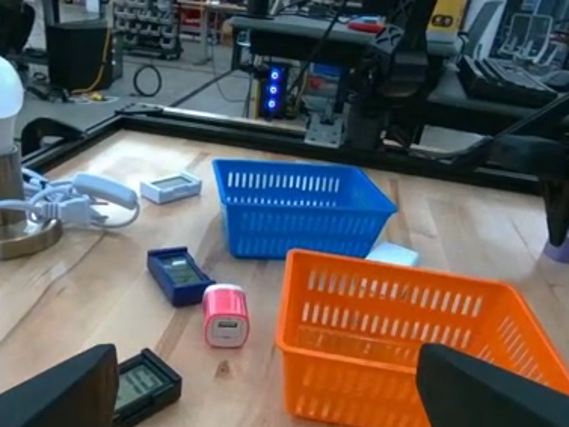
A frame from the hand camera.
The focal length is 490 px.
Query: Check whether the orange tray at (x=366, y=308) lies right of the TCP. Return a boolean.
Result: true
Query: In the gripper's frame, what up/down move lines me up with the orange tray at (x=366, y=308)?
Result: 0.076 m down
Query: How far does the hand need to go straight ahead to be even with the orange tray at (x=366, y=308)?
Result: 0.203 m
